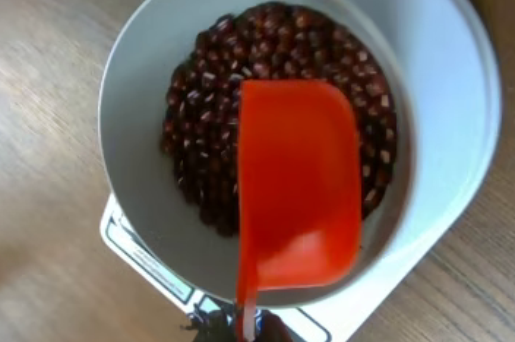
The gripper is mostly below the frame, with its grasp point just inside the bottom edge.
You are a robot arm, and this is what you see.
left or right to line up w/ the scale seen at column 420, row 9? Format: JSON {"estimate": "right"}
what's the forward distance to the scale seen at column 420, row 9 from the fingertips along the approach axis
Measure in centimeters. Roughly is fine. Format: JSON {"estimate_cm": 11}
